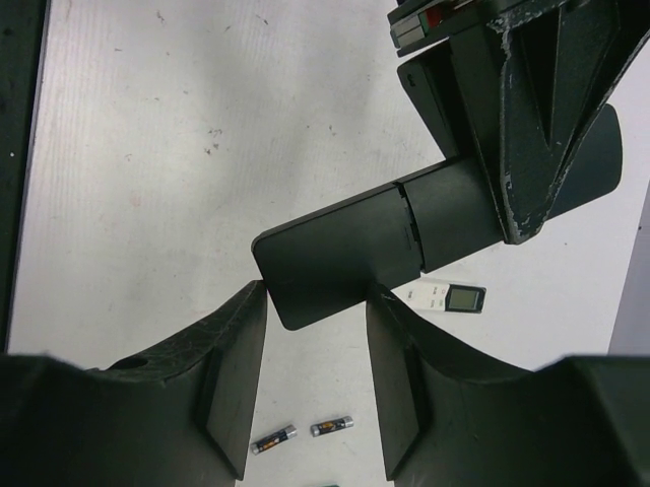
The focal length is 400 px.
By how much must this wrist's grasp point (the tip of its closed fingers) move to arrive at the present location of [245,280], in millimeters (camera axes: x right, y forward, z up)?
(-63, 192, -14)

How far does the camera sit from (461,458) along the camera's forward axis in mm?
57

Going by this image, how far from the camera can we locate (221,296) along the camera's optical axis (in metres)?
0.334

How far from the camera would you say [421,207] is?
0.143 meters

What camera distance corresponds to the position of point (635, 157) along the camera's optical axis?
526 mm

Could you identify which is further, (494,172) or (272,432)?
(272,432)

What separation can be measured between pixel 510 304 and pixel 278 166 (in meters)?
0.323

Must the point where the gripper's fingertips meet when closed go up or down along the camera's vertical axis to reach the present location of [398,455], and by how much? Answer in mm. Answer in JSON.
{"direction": "down", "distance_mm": 29}

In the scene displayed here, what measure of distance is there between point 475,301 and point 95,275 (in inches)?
13.84

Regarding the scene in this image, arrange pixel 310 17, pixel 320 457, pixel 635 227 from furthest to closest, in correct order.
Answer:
pixel 635 227
pixel 320 457
pixel 310 17

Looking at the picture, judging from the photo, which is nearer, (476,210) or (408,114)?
(476,210)

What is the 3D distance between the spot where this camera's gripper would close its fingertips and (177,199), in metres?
0.202

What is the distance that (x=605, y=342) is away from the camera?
21.97 inches

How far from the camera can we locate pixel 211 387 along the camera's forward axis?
2.83 inches

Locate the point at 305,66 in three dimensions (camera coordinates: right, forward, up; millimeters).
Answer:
(-15, 335, 148)

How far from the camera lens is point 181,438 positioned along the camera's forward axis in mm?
60

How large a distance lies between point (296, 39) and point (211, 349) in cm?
31.1

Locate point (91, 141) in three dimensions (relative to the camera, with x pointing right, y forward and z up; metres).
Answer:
(-0.164, 0.282, 0.072)

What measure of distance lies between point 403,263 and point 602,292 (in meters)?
0.531

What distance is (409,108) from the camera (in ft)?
1.247

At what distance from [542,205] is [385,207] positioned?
0.060 meters

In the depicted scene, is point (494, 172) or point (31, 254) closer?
point (494, 172)

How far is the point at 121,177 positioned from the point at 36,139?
57 millimetres

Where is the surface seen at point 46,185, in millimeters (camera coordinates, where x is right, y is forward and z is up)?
(-192, 275, 40)

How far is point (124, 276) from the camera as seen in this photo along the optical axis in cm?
30.3

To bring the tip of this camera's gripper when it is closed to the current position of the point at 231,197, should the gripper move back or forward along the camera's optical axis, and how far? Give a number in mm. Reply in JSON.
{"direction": "forward", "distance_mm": 177}

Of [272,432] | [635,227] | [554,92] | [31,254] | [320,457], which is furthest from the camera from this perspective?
[635,227]
